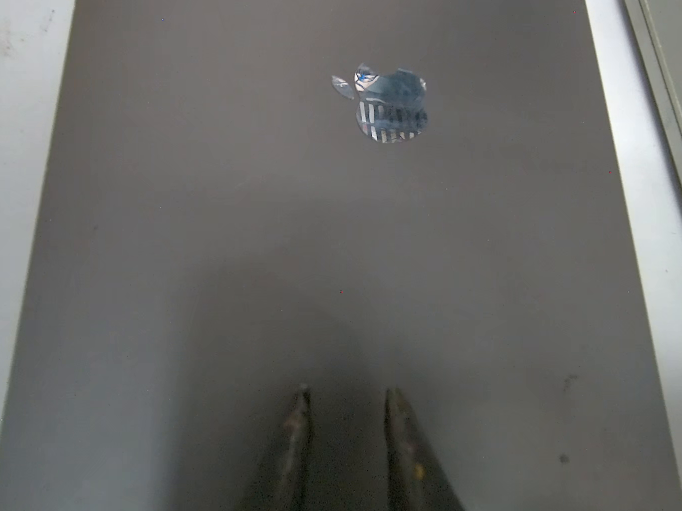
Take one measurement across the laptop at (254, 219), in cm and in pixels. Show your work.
Physical size ≈ 20.6 cm
Edge pixels: (38, 219), (627, 219)
Size in the image = 627 - 38 = 589 px
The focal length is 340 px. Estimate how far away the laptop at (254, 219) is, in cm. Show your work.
Distance = focal length · physical size / size in the image = 340 · 20.6 / 589 = 11.9 cm
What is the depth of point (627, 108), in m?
0.17
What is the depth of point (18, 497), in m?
0.08
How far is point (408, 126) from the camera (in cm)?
12.4
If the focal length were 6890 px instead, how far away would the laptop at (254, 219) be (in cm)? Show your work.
Distance = focal length · physical size / size in the image = 6890 · 20.6 / 589 = 241.0 cm
